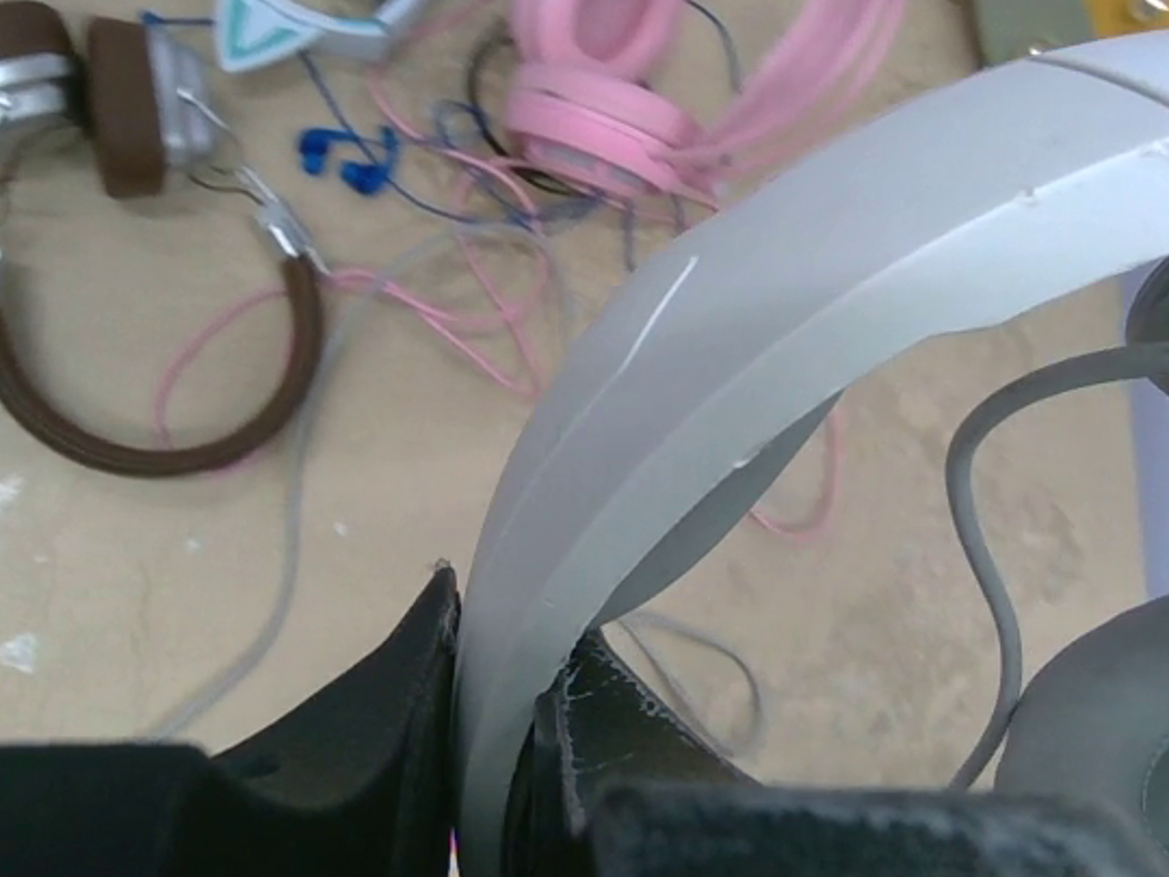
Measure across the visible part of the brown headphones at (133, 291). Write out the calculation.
Physical size ≈ 20.0 cm
Edge pixels: (59, 14), (182, 472)
Size in pixels = √((182 - 59)² + (472 - 14)²) = 474 px
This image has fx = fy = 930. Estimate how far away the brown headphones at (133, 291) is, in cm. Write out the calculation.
Distance = focal length × physical size / size in pixels = 930 × 20.0 / 474 = 39.2 cm
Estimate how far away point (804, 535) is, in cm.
59.6
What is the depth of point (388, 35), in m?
0.470
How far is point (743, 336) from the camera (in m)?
0.080
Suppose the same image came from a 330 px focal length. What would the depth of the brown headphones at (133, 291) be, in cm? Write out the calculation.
Distance = focal length × physical size / size in pixels = 330 × 20.0 / 474 = 13.9 cm
